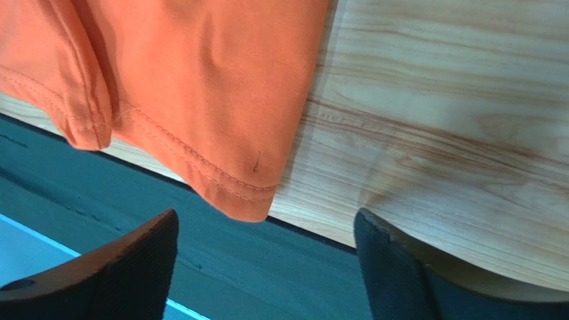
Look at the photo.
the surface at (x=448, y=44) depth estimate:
0.109 meters
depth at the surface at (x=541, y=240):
0.129 meters
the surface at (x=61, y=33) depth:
0.150 meters
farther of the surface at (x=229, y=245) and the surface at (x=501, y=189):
The surface at (x=229, y=245)
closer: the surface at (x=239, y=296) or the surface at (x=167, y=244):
The surface at (x=167, y=244)
